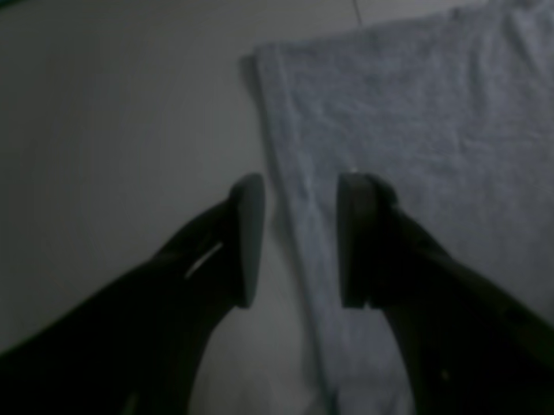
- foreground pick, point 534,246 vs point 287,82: point 534,246
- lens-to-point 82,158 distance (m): 0.261
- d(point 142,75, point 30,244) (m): 0.155
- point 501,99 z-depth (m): 0.219
